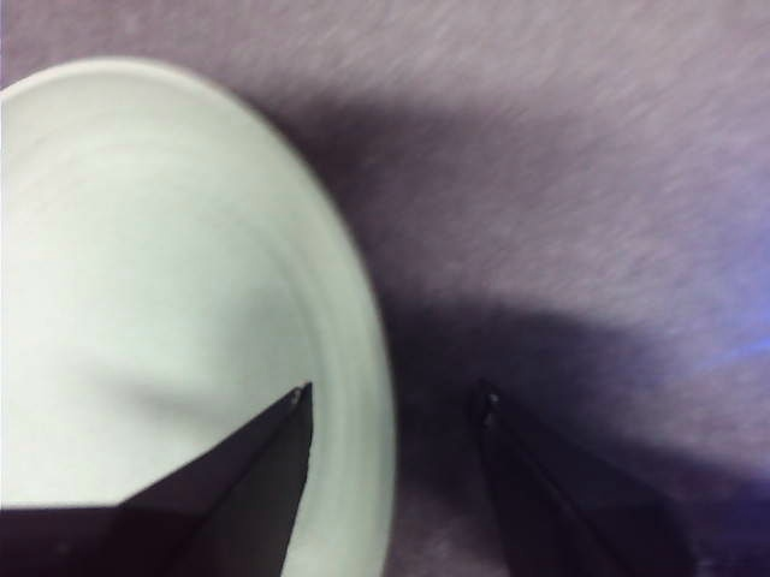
If the jaws kept going straight ahead, would they pass within 0.038 m of the plate at column 158, row 278? Write 1 for yes and 0 for no.
0

How far ahead along the tool axis is the plate at column 158, row 278 from the TCP in meters?
approx. 0.042 m

